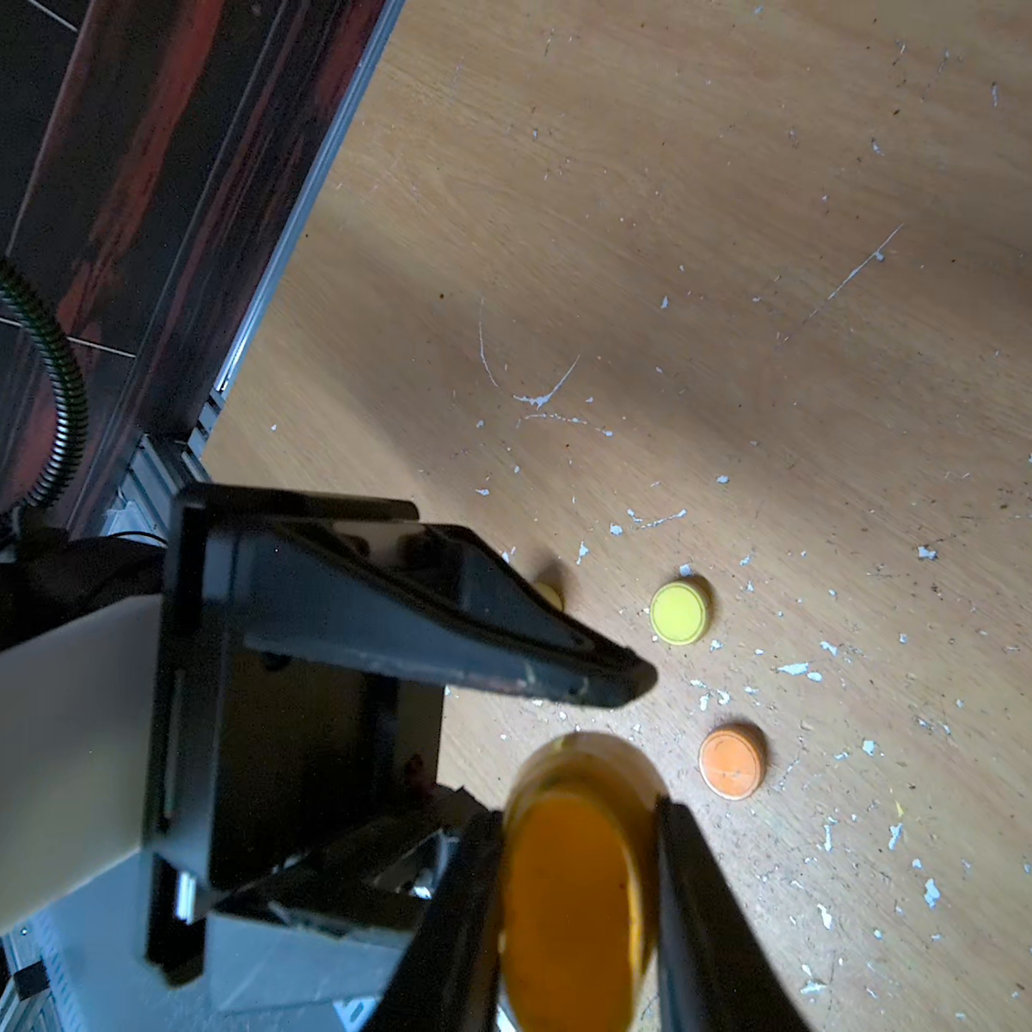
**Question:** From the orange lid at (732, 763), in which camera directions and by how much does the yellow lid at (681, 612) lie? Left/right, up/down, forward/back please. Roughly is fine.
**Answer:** Left: 22 millimetres; up: 69 millimetres; forward: 19 millimetres.

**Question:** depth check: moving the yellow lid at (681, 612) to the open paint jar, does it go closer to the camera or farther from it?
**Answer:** Closer.

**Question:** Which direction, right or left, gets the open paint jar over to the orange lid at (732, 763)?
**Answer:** Right.

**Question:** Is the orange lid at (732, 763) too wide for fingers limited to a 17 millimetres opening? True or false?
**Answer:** True.

